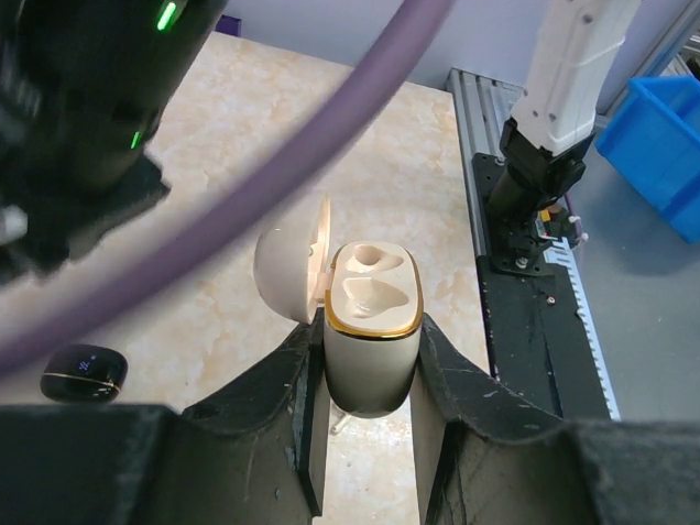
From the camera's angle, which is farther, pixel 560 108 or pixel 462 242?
pixel 462 242

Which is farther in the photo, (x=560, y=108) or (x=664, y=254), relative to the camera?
(x=664, y=254)

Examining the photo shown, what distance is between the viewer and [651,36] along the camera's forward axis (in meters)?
0.709

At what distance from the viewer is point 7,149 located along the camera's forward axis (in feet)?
0.623

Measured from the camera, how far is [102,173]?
0.668 feet

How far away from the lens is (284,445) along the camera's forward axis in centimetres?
6.8

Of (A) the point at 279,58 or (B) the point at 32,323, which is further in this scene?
(A) the point at 279,58

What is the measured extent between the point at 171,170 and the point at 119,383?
0.243m

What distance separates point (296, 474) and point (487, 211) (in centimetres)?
53.4

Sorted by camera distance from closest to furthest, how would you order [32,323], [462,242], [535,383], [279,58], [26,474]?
[26,474] → [32,323] → [535,383] → [462,242] → [279,58]

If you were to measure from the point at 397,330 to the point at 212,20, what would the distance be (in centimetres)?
14.2

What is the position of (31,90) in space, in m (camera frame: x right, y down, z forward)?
(-0.114, -0.061, 0.173)

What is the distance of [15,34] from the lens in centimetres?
16.4

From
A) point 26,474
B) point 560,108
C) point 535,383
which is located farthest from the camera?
point 535,383

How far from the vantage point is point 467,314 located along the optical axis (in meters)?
0.489

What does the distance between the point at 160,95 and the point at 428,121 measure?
1.786 feet

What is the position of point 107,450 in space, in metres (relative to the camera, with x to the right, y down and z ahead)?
(-0.017, 0.013, 0.033)

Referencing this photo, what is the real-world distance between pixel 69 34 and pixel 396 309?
0.470 ft

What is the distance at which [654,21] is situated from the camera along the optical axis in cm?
69.2

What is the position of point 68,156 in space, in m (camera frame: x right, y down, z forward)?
(-0.110, -0.041, 0.190)

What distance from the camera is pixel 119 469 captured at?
3.3 cm

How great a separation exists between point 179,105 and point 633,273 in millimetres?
594

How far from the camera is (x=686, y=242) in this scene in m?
0.643
